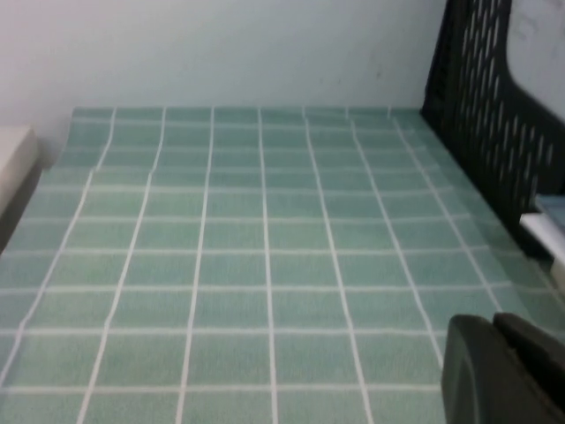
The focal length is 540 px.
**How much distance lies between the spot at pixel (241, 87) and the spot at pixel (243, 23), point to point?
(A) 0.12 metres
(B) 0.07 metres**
(B)

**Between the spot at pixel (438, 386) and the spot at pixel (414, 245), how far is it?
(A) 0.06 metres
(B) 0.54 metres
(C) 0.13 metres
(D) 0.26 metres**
(C)

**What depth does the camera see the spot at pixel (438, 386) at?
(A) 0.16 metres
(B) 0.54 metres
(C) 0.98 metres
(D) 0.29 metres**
(D)

